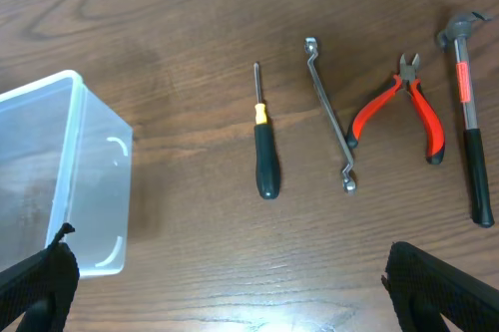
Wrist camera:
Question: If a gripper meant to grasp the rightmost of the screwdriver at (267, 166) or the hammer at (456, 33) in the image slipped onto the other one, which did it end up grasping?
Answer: the screwdriver

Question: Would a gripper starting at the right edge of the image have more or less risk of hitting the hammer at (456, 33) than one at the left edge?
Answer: more

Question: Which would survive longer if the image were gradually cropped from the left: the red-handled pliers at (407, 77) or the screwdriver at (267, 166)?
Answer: the red-handled pliers

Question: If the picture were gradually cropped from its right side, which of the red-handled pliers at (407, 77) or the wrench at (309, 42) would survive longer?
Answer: the wrench

